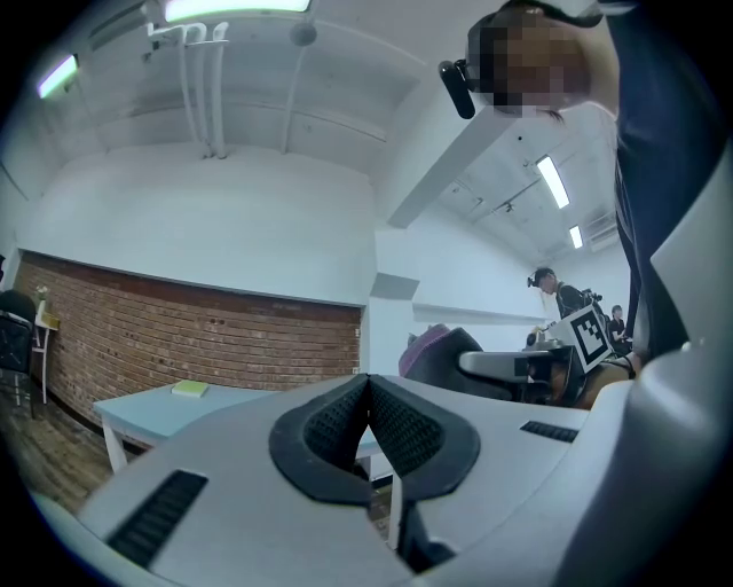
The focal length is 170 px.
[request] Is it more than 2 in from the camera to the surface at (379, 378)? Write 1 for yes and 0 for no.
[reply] 1
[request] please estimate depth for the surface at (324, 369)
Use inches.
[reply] 47.6
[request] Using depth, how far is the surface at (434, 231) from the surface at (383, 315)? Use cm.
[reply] 147.3
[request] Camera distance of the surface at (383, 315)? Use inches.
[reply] 53.0
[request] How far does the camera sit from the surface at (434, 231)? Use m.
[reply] 2.147
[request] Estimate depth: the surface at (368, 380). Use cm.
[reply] 9.9
